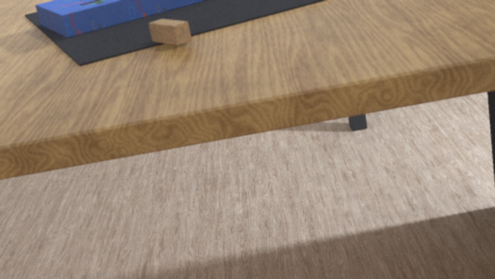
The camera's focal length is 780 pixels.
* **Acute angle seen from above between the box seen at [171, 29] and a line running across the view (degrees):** 53
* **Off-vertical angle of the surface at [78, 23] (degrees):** 0
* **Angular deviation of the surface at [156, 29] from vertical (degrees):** 0
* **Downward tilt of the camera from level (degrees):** 20
